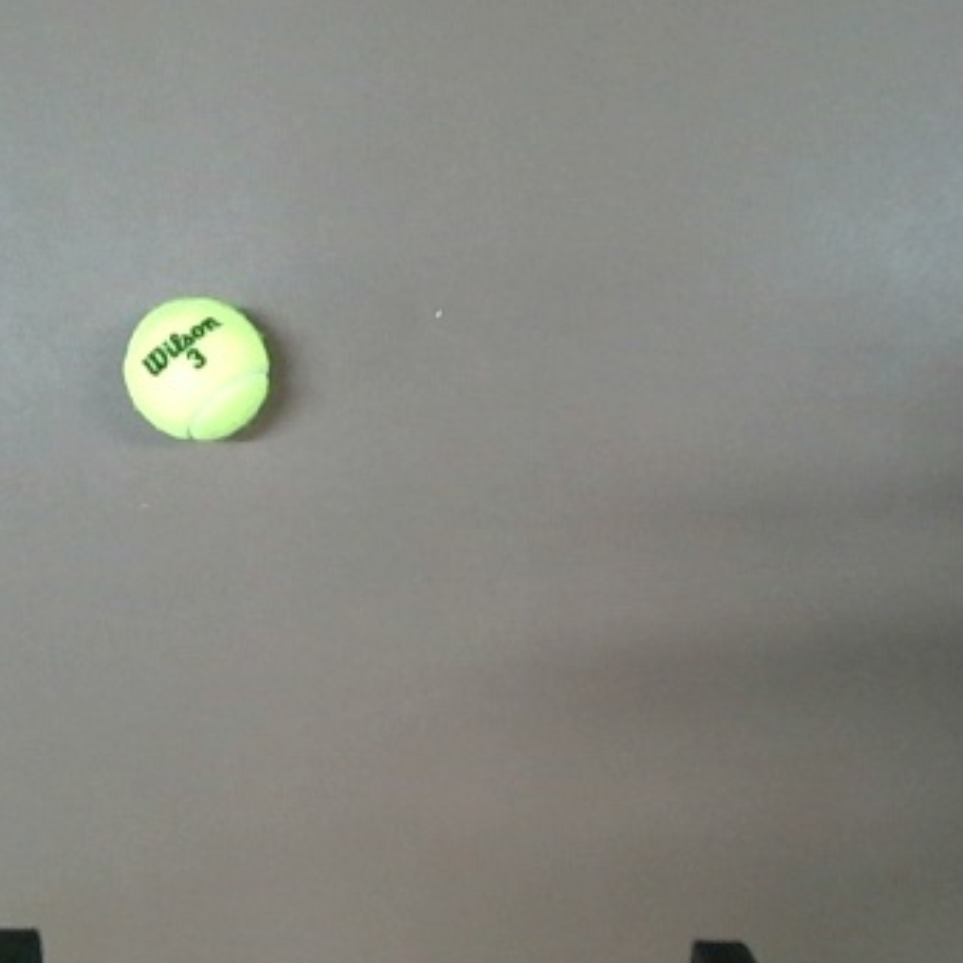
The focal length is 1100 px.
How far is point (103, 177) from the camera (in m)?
0.551
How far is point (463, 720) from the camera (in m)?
0.602
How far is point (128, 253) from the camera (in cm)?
55.8
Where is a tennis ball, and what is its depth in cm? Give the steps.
Position in the image: (196, 363)
Endpoints: (123, 369), (267, 369)
Apparent size = 267 - 123 = 144 px
Actual size ≈ 6.8 cm
Distance = focal length * actual size / apparent size = 1100 * 6.8 / 144 = 51.9 cm
